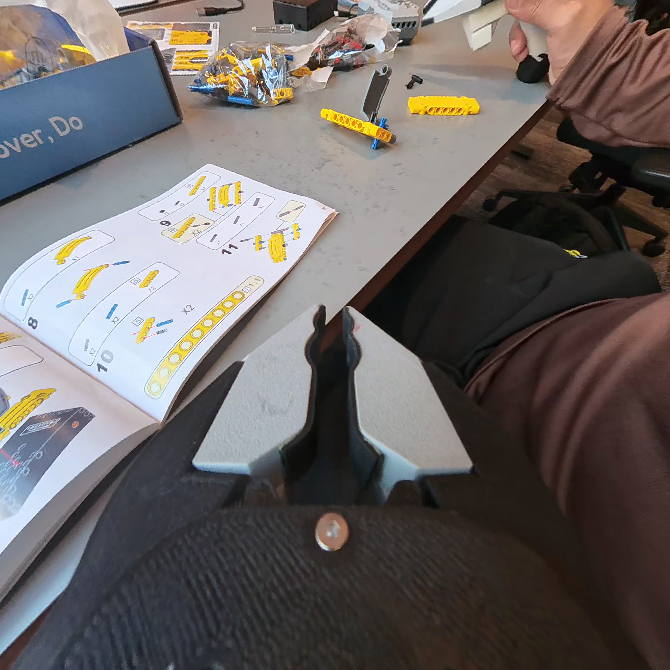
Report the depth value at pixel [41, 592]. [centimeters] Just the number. 10.5
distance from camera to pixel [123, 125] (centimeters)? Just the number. 24.0
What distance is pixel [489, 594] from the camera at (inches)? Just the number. 1.7
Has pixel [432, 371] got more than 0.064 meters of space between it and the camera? yes
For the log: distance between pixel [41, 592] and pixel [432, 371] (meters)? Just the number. 0.166
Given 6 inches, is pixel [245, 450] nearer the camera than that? yes
